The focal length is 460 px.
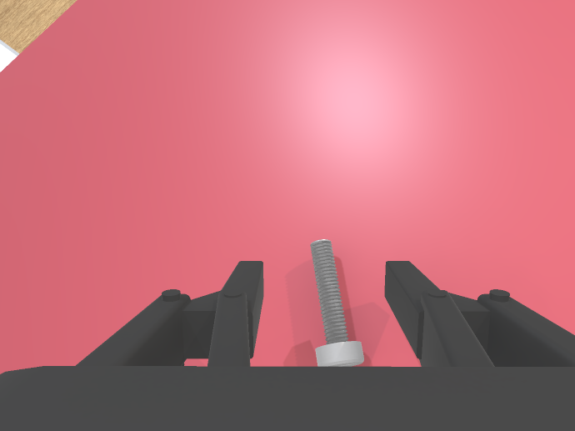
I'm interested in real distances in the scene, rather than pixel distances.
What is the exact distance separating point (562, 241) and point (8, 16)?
2.55 m

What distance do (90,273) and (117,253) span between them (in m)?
0.02

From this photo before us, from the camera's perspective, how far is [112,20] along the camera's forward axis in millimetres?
275

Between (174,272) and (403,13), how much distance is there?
14.7 cm

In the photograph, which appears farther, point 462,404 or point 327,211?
point 327,211

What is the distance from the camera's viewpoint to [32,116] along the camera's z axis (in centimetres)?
27.2

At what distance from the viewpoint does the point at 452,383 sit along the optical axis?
4.9 centimetres

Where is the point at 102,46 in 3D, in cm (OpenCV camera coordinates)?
(-10.7, -9.9, 27.0)

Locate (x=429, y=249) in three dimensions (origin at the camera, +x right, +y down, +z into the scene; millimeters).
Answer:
(49, 12, 159)

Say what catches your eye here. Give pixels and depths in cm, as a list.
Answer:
- bolt (332, 312): 15.4 cm

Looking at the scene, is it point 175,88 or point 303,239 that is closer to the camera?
point 303,239

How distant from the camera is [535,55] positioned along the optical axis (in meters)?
0.17

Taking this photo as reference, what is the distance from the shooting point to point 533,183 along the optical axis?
0.15 m

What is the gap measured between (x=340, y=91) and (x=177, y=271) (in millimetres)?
103

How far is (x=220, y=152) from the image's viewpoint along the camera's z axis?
0.21m

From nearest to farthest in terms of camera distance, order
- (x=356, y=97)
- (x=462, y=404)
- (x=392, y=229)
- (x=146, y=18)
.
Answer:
1. (x=462, y=404)
2. (x=392, y=229)
3. (x=356, y=97)
4. (x=146, y=18)

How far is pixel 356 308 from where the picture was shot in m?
0.16

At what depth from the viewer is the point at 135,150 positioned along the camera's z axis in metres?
0.23
